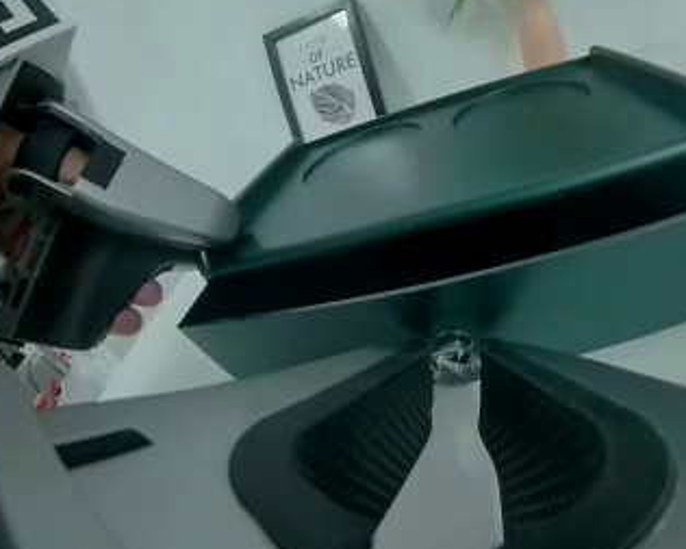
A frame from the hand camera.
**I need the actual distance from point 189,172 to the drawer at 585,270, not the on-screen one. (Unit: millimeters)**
717 mm.

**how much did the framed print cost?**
can't tell from the photo

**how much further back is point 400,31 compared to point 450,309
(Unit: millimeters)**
249 mm.

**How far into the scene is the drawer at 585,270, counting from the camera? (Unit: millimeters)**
96 mm.

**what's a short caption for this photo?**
gripper at a clear knob on a green box

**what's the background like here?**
a plain, pale backdrop, maybe indoors

